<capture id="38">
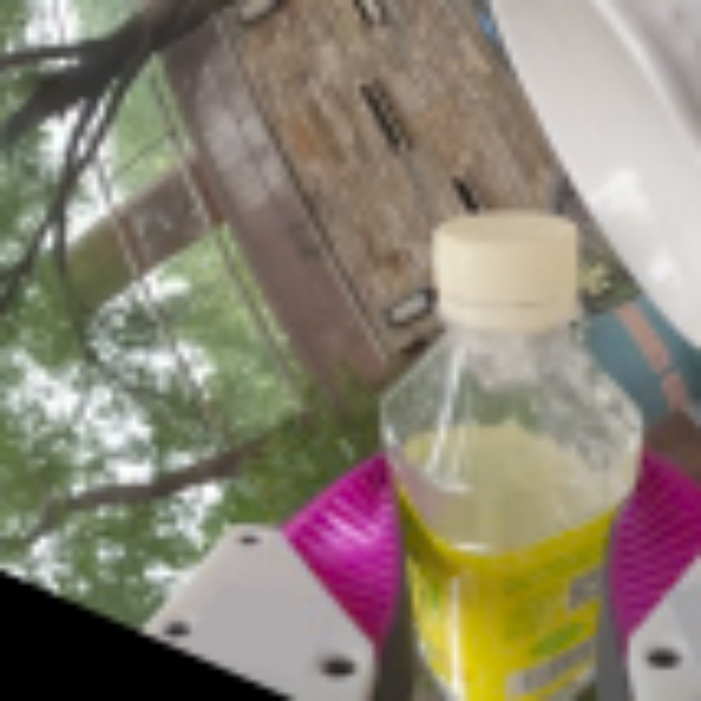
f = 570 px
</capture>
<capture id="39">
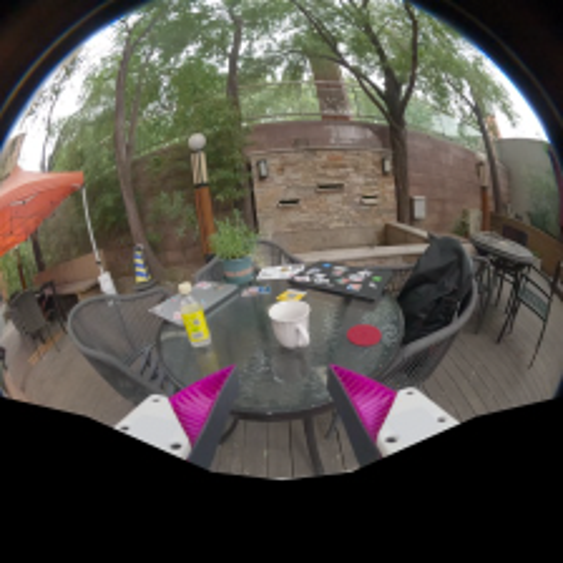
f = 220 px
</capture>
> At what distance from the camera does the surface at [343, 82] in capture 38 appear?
Roughly 3.46 metres
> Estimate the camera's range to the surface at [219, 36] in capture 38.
Roughly 3.57 metres
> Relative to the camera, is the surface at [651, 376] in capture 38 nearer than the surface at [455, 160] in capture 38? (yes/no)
Yes
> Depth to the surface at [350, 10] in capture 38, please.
Roughly 3.33 metres
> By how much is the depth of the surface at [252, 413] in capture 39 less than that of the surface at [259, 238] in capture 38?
3.51 metres
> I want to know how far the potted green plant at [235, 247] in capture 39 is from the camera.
Roughly 0.89 metres
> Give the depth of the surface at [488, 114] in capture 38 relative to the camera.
Roughly 3.31 metres
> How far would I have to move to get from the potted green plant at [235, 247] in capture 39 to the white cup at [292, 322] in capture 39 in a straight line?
Roughly 0.53 metres
